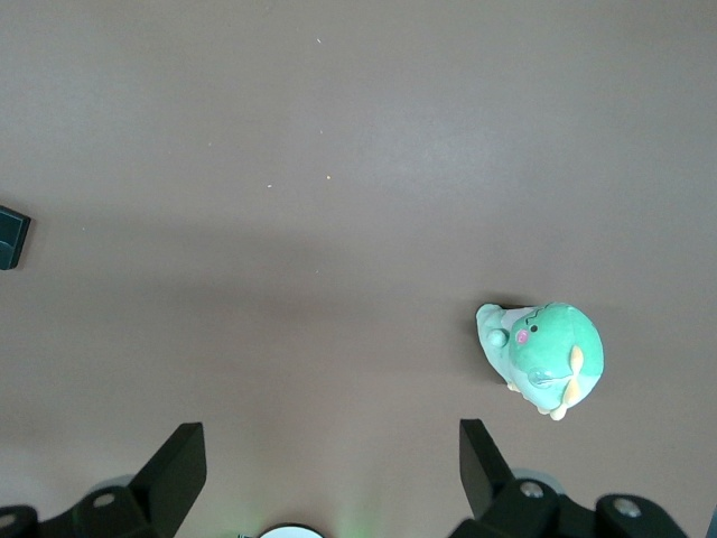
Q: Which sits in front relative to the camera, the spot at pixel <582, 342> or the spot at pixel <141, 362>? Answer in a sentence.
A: Checking the spot at pixel <582, 342> against the spot at pixel <141, 362>, the one with less depth is the spot at pixel <582, 342>.
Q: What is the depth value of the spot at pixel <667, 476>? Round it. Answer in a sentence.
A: The spot at pixel <667, 476> has a depth from the camera of 27 in.
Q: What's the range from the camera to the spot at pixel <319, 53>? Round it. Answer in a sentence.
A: The range from the camera to the spot at pixel <319, 53> is 22 in.
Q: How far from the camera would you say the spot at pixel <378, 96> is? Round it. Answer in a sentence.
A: The spot at pixel <378, 96> sits 23 in from the camera.
